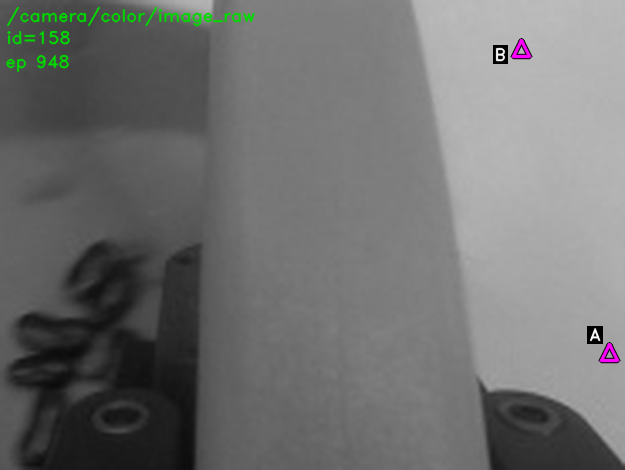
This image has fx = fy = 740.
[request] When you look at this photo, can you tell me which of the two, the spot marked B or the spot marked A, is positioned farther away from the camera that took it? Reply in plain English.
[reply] Comparing the spot marked A and the spot marked B, the more distant object is the spot marked B.
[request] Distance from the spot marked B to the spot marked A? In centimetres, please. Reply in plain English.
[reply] The distance separating the spot marked A and the spot marked B is roughly 9.2 centimetres.
